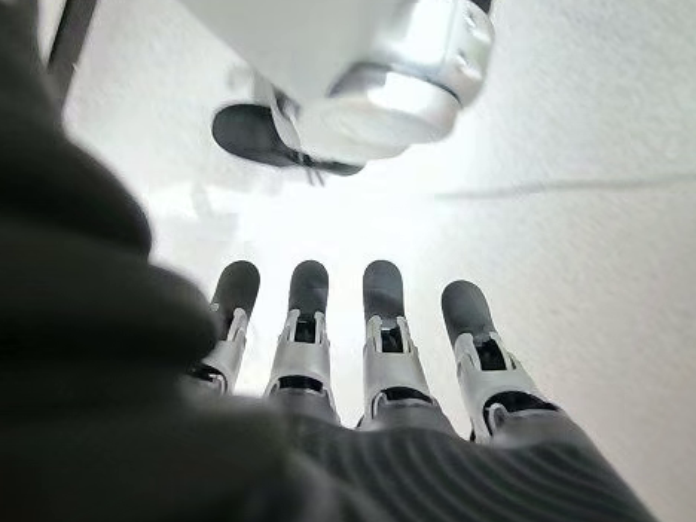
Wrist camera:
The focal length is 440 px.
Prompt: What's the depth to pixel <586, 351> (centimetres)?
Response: 61.8 cm.

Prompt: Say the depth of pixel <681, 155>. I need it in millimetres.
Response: 597 mm.

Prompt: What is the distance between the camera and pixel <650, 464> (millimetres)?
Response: 647 mm.

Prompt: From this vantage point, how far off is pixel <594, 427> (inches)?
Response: 25.1 in.

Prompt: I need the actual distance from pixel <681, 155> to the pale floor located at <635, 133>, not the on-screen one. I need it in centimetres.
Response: 6.6 cm.

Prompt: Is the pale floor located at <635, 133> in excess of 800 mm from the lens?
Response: No.

